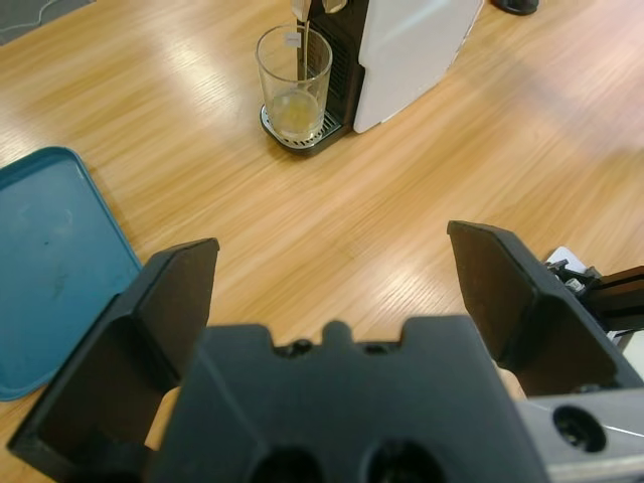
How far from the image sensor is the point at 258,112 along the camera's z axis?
388 mm

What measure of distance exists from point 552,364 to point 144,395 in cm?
10.5

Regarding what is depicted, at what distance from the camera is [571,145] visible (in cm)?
42.8

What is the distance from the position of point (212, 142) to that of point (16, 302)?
10.33 inches

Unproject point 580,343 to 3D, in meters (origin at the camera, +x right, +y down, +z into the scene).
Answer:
(0.056, 0.018, 0.066)

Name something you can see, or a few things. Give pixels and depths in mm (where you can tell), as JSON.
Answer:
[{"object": "glass tumbler", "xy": [293, 83]}, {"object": "white coffee machine", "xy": [415, 45], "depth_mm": 313}, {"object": "teal tray", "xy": [45, 267], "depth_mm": 300}]

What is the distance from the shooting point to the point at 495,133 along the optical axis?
1.377ft

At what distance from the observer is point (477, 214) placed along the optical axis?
37.5 centimetres

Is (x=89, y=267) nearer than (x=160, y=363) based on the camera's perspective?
No

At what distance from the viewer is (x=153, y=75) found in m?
0.388

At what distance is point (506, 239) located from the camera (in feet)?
0.297

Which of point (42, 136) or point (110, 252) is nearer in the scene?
point (110, 252)

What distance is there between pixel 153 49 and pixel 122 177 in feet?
0.661

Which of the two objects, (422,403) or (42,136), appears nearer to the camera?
(422,403)

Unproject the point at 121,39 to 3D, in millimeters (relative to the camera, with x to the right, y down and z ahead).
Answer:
(-285, -304, 401)

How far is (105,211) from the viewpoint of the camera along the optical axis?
1.059ft

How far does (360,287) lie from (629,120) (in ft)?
1.737

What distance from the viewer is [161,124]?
1.204 ft
